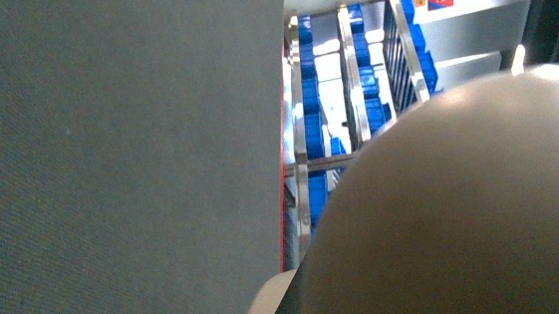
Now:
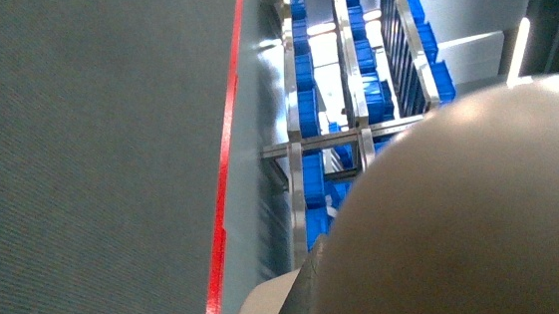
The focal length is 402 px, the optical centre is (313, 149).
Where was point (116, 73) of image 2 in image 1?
[231, 208]
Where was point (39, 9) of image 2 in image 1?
[204, 189]
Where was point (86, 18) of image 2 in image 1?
[218, 179]
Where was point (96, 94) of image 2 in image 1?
[225, 229]
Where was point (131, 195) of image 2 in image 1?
[242, 288]
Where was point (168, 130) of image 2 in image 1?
[253, 232]
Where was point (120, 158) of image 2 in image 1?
[236, 266]
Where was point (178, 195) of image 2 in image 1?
[260, 277]
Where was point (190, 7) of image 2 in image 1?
[256, 125]
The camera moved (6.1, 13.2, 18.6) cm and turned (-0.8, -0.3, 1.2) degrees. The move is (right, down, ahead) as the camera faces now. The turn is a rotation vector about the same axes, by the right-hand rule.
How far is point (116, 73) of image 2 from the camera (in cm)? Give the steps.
Same point in image 1: (231, 208)
Lens distortion: small
Corrected for the turn = (231, 208) rotated by (0.8, 0.3, -1.2) degrees = (235, 204)
Parallax in y = 204 - 73 = 131 px
Pixels from centre = 204 - 149 = 55 px
Depth = (focal length * move down - pixels from centre * move ahead) / parallax = (402 * 13.2 - 55 * 18.6) / 131 = (5306.4 - 1023) / 131 = 4283.4 / 131 = 32.7 cm
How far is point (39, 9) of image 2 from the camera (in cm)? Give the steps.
Same point in image 1: (204, 189)
Lens distortion: small
Corrected for the turn = (204, 189) rotated by (0.8, 0.3, -1.2) degrees = (207, 186)
Parallax in y = 186 - 9 = 177 px
Pixels from centre = 186 - 149 = 37 px
Depth = (focal length * move down - pixels from centre * move ahead) / parallax = (402 * 13.2 - 37 * 18.6) / 177 = (5306.4 - 688.2) / 177 = 4618.2 / 177 = 26.1 cm
